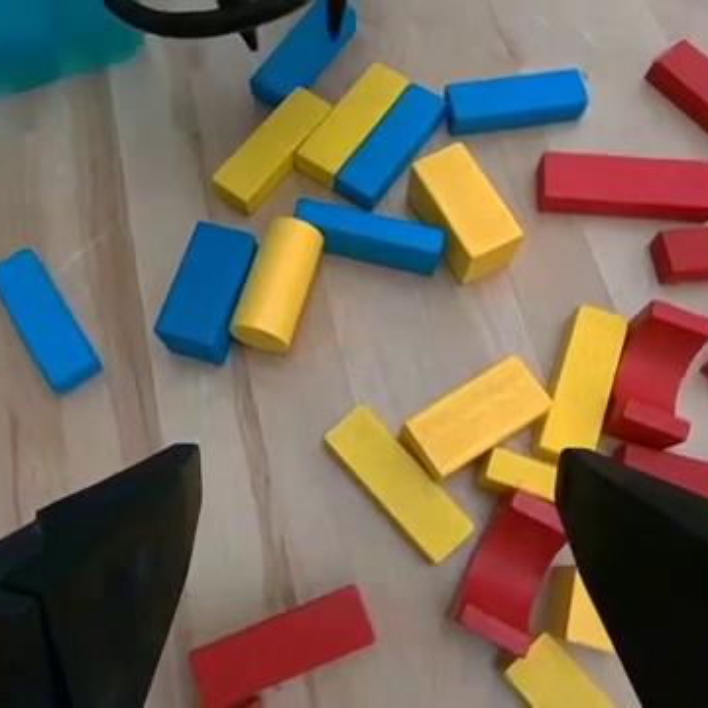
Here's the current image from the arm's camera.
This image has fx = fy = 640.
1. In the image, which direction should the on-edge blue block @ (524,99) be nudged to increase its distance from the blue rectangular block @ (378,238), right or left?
Right
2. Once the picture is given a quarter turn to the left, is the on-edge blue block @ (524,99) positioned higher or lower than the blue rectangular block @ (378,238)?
Higher
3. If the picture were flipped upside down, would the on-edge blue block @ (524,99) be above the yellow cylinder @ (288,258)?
No
